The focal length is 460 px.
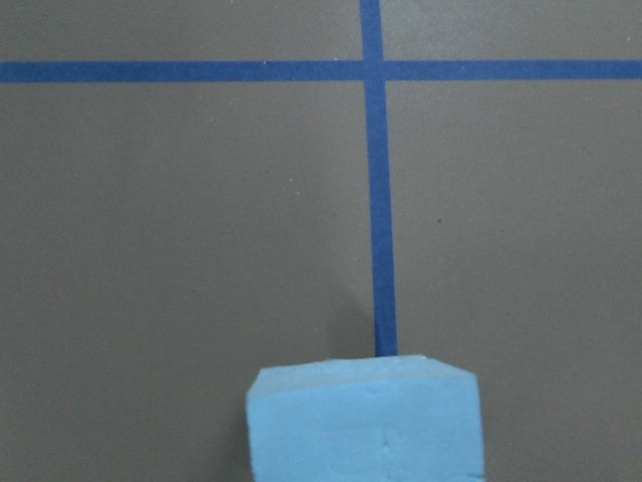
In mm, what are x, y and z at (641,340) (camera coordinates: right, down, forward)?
(149, 47, 214)

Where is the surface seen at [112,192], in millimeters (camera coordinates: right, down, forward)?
(-92, -21, 204)

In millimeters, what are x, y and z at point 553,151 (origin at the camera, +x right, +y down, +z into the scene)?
(110, -42, 220)

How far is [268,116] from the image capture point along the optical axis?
0.696 ft

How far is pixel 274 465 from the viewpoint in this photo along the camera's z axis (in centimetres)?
12.3

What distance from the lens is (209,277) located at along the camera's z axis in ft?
0.67

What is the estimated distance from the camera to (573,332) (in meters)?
0.21

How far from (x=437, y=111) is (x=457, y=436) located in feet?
0.48

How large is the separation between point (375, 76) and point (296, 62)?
0.04 metres

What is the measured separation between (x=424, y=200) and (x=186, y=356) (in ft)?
0.42

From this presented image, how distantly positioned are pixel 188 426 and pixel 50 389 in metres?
0.06

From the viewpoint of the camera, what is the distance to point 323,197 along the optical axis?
21.0 cm

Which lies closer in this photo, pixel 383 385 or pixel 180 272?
pixel 383 385

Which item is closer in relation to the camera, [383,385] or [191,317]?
[383,385]

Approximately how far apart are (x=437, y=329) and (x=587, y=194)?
3.82 inches

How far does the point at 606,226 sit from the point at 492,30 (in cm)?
10.8

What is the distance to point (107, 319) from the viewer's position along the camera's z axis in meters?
0.20

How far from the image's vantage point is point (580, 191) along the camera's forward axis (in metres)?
0.22

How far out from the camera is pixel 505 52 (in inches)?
8.78

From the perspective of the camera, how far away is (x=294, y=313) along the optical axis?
204mm
